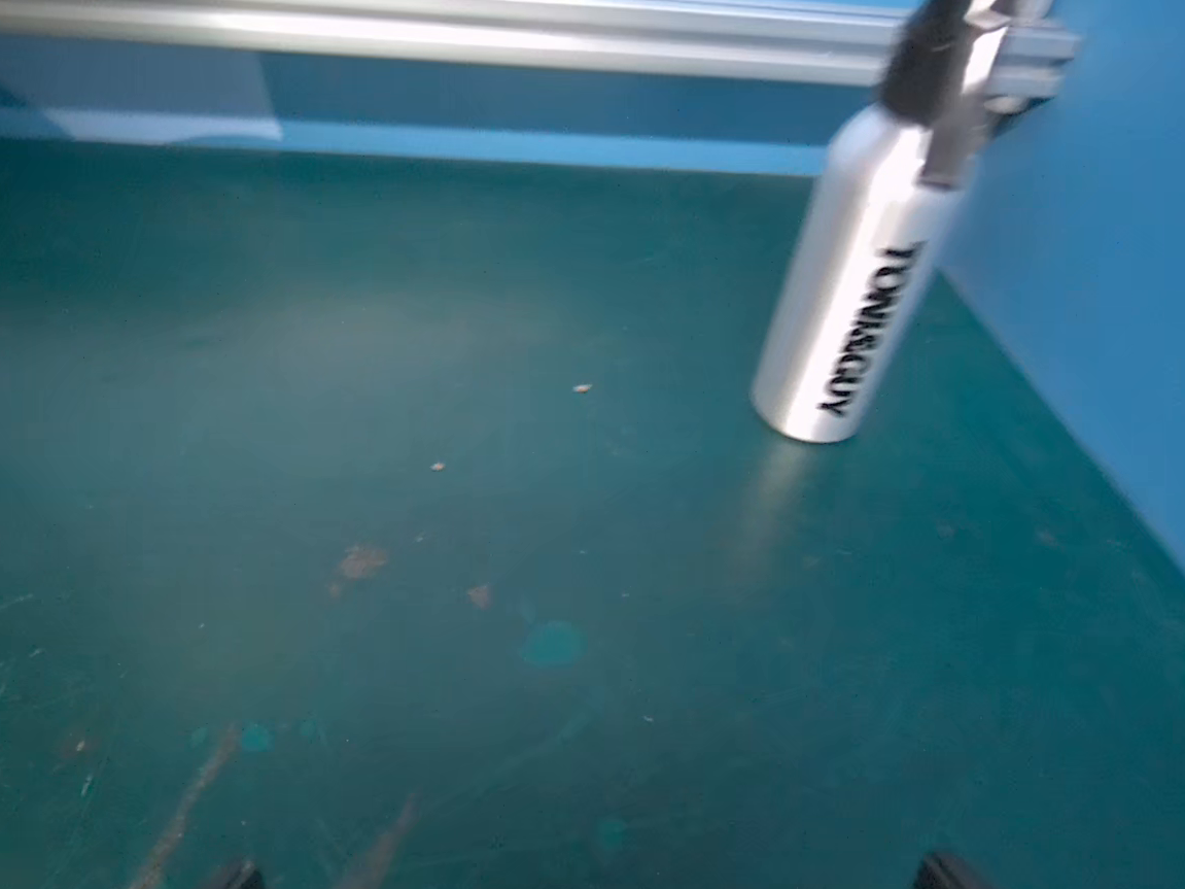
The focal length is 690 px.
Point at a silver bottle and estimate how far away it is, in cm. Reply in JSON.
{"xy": [845, 292], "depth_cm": 25.8}
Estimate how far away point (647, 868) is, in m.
0.183
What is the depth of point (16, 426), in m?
0.260
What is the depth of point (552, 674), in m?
0.217
